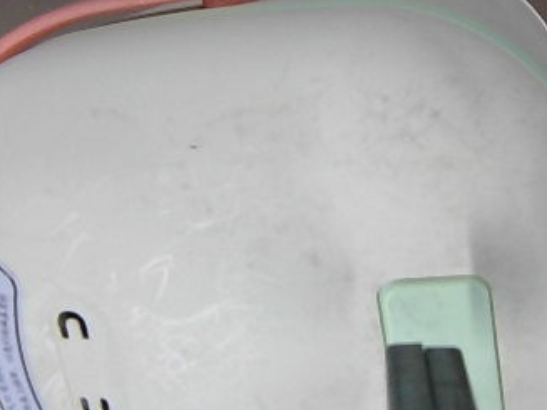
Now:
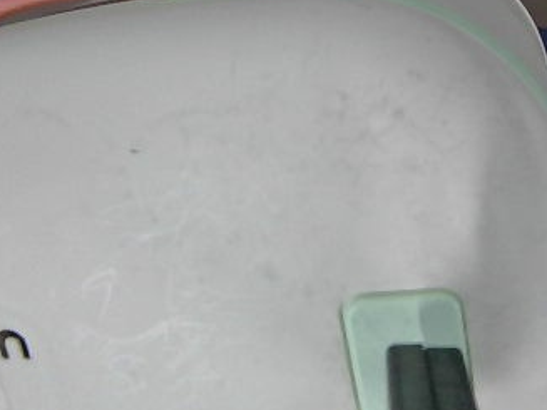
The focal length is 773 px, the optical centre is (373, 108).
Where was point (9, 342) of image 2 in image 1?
[69, 323]
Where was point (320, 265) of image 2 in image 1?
[360, 253]
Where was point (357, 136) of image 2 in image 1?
[397, 135]
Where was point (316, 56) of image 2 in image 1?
[361, 62]
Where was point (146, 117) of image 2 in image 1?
[205, 116]
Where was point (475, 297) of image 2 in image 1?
[503, 284]
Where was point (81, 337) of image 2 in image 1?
[137, 318]
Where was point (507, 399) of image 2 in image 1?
[531, 380]
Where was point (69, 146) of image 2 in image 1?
[133, 141]
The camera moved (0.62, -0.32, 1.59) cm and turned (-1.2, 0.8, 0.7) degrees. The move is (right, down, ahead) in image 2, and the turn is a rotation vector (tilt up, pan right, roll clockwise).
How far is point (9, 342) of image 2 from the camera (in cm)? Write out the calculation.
Match in image 1: (69, 323)
Lens distortion: small
Without the rotation = (69, 323) rotated by (1.2, -0.8, -0.7) degrees = (61, 311)
Shift in x = 61 - 9 = 52 px
Pixels from centre = 61 - 373 = -312 px
Depth = (focal length * move right - pixels from centre * move ahead) / shift = (773 * 0.62 - (-312) * 1.59) / 52 = (479.26 - (-496.08)) / 52 = 975.34 / 52 = 18.8 cm
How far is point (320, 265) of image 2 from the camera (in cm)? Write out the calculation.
Match in image 1: (360, 253)
Lens distortion: small
Without the rotation = (360, 253) rotated by (1.2, -0.8, -0.7) degrees = (351, 237)
Shift in x = 351 - 320 = 31 px
Pixels from centre = 351 - 373 = -22 px
Depth = (focal length * move right - pixels from centre * move ahead) / shift = (773 * 0.62 - (-22) * 1.59) / 31 = (479.26 - (-34.98)) / 31 = 514.24 / 31 = 16.6 cm
